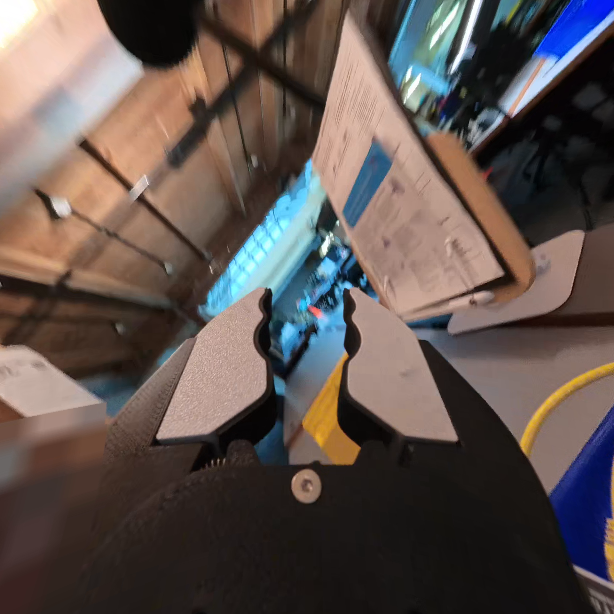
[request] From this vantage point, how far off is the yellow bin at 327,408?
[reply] 2.3 ft
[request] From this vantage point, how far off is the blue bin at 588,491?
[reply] 0.5 ft
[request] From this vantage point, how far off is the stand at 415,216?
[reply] 1.3 ft
